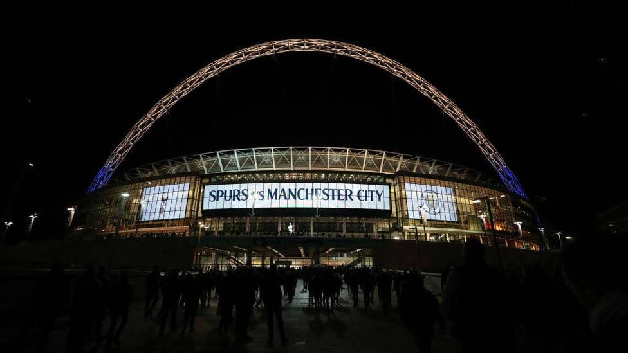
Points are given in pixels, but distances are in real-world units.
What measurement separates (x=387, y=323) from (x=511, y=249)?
4887 cm

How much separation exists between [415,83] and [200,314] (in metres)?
61.3

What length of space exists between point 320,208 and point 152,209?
3687 cm

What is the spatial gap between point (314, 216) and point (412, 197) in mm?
21692

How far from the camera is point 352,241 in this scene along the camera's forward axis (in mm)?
41531

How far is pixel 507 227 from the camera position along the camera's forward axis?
6366 cm

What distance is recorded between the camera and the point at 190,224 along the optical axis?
186 ft

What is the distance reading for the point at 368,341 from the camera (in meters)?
8.01

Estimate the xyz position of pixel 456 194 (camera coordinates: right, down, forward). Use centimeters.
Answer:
(3178, 402, 6106)

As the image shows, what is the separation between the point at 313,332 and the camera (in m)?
9.26

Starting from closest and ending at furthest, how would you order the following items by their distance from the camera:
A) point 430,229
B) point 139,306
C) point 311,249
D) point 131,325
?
point 131,325 < point 139,306 < point 311,249 < point 430,229

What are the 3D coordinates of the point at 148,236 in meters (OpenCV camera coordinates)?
(-26.27, 9.49, 43.41)

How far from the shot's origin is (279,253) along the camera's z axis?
53906 mm

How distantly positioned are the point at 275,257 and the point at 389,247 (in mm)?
27515

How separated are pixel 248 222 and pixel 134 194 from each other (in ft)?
95.3

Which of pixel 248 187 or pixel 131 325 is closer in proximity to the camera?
pixel 131 325

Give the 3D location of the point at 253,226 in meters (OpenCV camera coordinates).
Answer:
(-12.85, 10.47, 57.84)

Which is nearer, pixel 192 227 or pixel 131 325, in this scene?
pixel 131 325

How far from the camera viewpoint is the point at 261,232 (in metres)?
52.7

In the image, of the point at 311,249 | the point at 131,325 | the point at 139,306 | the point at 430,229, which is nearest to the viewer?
the point at 131,325

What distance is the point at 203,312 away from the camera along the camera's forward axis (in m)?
13.3

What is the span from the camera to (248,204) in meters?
55.8

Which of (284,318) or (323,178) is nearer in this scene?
(284,318)
